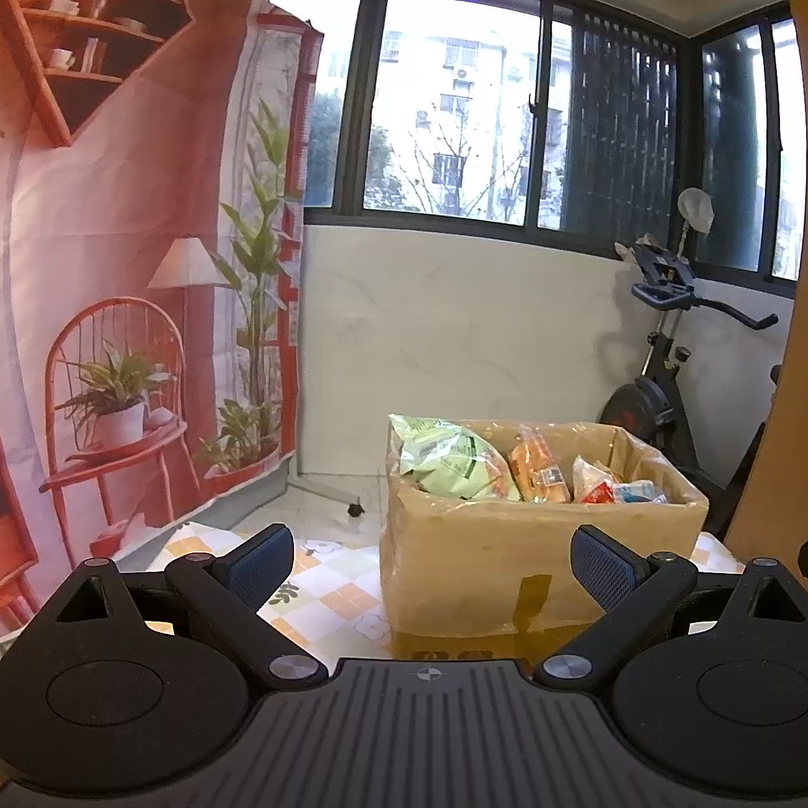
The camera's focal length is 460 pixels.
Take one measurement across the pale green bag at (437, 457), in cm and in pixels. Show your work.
Actual size ≈ 10.7 cm
Edge pixels: (398, 454), (508, 465)
Size in pixels = √((508 - 398)² + (465 - 454)²) = 111 px
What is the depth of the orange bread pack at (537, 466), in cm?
44.9
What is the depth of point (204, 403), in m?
1.109
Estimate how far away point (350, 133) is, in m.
1.525
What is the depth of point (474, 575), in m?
0.363
